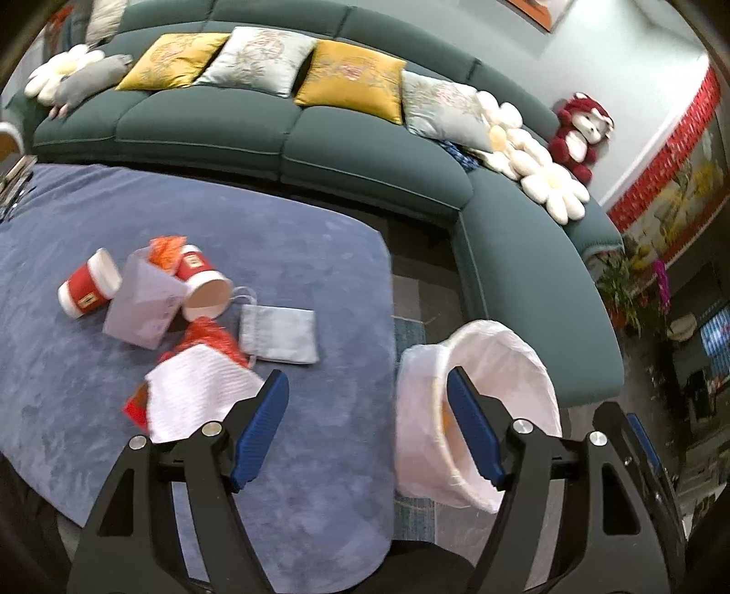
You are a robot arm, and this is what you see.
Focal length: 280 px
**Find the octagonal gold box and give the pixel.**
The camera can't see the octagonal gold box from here.

**Are the camera and pixel [398, 118] more than 40 centimeters apart? Write 1 for yes and 0 for no.**
1

**How far back from the lens is the white-lined bin? Tell me briefly.**
Estimated at 41.1 centimeters.

**Pixel [336, 506] is it farther from camera than the grey pouch? Write 1 for yes and 0 for no.**
0

**Need depth of pixel [197, 401] from the camera. Tell me briefly.**
About 20.0 centimeters.

**Given 30 centimeters, is the blue worktop seen at [273, 256] nearer the camera than that? Write 1 for yes and 0 for no.**
0

